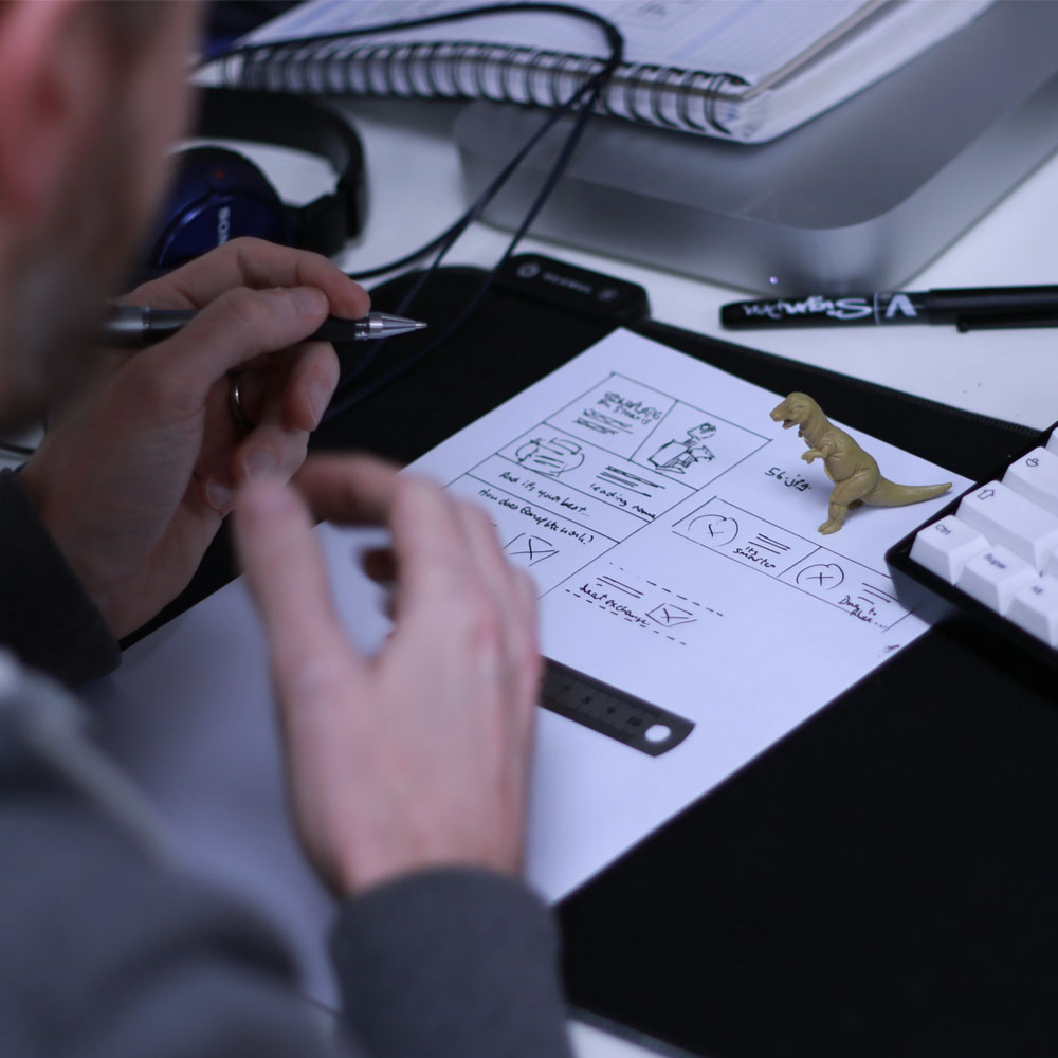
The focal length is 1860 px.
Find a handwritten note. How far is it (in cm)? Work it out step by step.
Location: (618, 605)
Edge pixels: (154, 796), (929, 466)
Apparent size = sqrt((929 - 154)**2 + (796 - 466)**2) = 842 px
True size ~ 27.5 cm
Distance from the camera = focal length * true size / apparent size = 1860 * 27.5 / 842 = 60.7 cm
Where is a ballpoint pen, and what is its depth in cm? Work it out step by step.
Location: (170, 321)
Edge pixels: (104, 327), (421, 327)
Apparent size = 421 - 104 = 317 px
True size ~ 11.1 cm
Distance from the camera = focal length * true size / apparent size = 1860 * 11.1 / 317 = 65.1 cm
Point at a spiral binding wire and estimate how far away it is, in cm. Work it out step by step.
Location: (478, 76)
Edge pixels: (224, 59), (745, 85)
Apparent size = sqrt((745 - 224)**2 + (85 - 59)**2) = 522 px
True size ~ 22.9 cm
Distance from the camera = focal length * true size / apparent size = 1860 * 22.9 / 522 = 81.6 cm
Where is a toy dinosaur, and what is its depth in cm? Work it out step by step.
Location: (845, 463)
Edge pixels: (778, 406), (900, 506)
Apparent size = sqrt((900 - 778)**2 + (506 - 406)**2) = 158 px
True size ~ 5.2 cm
Distance from the camera = focal length * true size / apparent size = 1860 * 5.2 / 158 = 61.2 cm
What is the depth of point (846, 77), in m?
0.773
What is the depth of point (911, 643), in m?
0.581
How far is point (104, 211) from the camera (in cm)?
48.5
